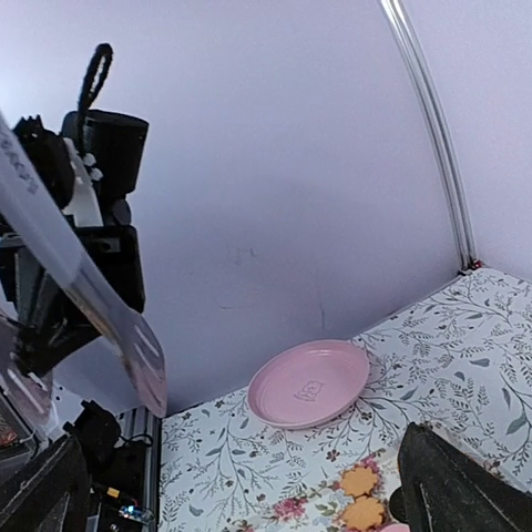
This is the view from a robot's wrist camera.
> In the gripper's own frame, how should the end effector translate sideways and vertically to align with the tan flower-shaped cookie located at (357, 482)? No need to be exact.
13 cm right, then 28 cm down
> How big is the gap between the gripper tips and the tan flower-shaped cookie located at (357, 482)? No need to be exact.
about 35 cm
